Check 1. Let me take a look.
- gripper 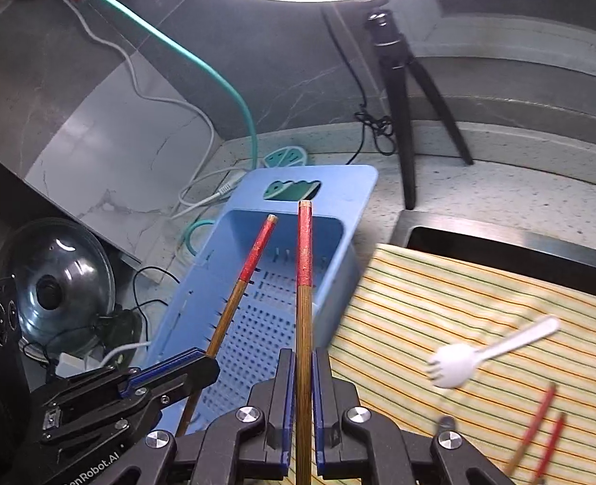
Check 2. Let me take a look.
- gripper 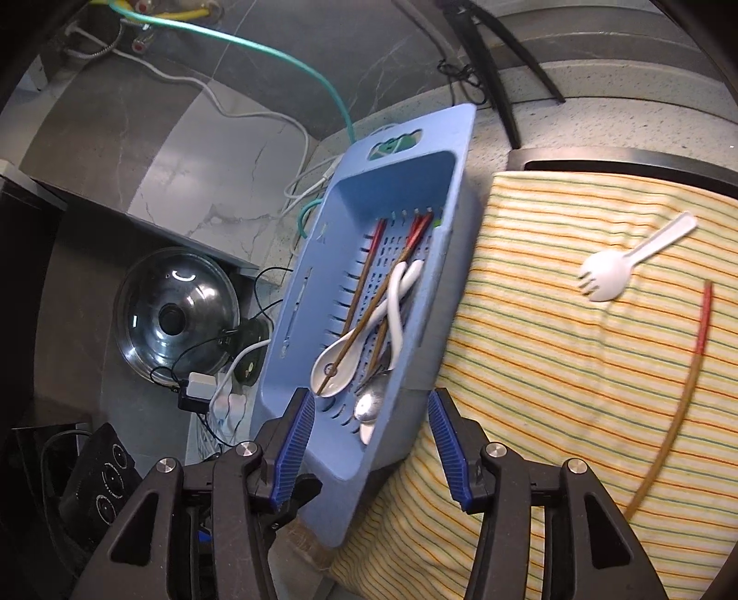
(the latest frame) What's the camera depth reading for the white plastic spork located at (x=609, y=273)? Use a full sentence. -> The white plastic spork located at (x=609, y=273) appears at a camera distance of 127 mm.
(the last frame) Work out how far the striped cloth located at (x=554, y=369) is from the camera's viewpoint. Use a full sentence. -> The camera sees the striped cloth located at (x=554, y=369) at a depth of 144 mm.
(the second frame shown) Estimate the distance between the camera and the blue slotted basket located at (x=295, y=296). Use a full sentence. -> The camera sees the blue slotted basket located at (x=295, y=296) at a depth of 297 mm.
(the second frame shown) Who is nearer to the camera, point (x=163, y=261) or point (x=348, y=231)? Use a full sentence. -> Of point (x=163, y=261) and point (x=348, y=231), the shallower in depth is point (x=348, y=231).
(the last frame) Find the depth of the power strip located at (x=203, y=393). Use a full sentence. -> From the lens, the power strip located at (x=203, y=393) is about 455 mm away.
